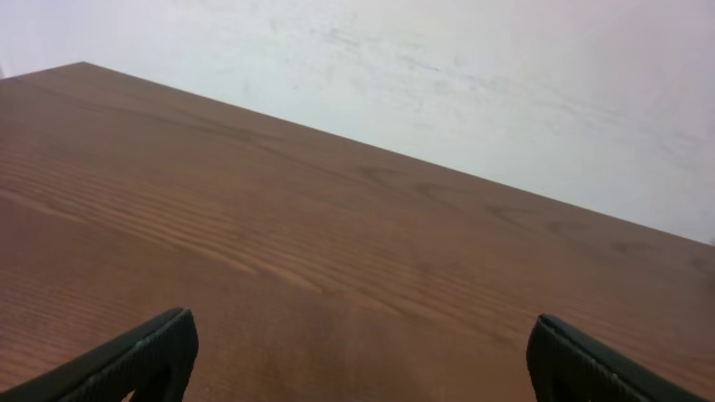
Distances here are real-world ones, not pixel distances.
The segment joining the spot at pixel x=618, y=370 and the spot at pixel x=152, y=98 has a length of 66 cm.
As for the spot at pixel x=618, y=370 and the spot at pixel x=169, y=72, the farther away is the spot at pixel x=169, y=72.
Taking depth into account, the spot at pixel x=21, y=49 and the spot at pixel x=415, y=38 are 69 cm apart.
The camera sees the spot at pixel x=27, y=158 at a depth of 38 cm.
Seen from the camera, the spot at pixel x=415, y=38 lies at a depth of 55 cm.
